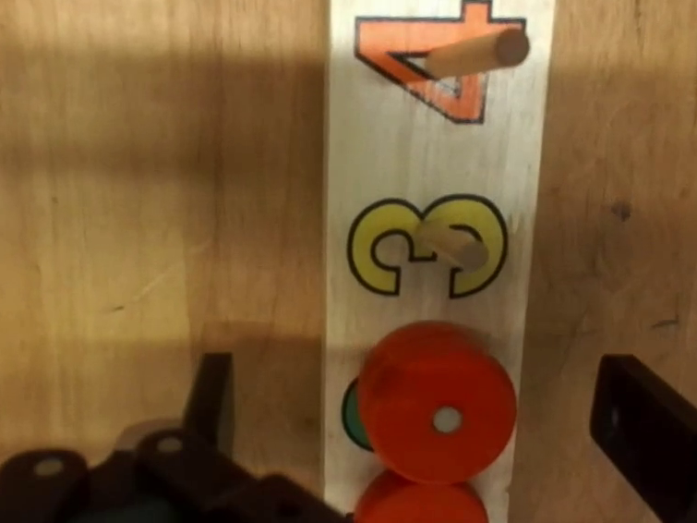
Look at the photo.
Question: The peg board at 425,156: less than 0.08m from camera? Format: JSON
Answer: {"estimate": false}

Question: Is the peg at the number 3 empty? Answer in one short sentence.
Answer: Yes, the peg at the number 3 has nothing on it.

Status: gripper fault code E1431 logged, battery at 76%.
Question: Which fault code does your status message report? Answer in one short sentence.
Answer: The reported fault code is E1431.

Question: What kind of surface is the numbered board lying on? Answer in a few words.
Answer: A brown wooden surface

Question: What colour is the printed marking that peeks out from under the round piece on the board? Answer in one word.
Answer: Green

